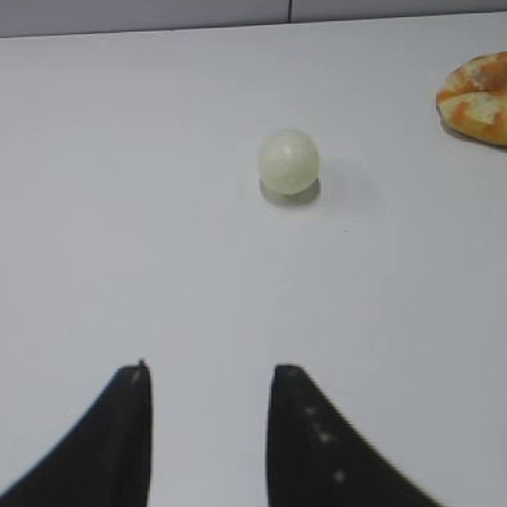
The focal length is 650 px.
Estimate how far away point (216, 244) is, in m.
0.45
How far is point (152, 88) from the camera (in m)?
0.59
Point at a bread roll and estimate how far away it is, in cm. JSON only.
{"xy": [506, 96], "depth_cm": 48.3}
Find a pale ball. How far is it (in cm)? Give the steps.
Position in the image: (289, 161)
Opposite edges: (289, 129), (289, 198)
Size in the image = 198 - 129 = 69 px
Physical size: about 4.8 cm
Depth = focal length * physical size / size in the image = 650 * 4.8 / 69 = 45.2 cm
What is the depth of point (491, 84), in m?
0.50
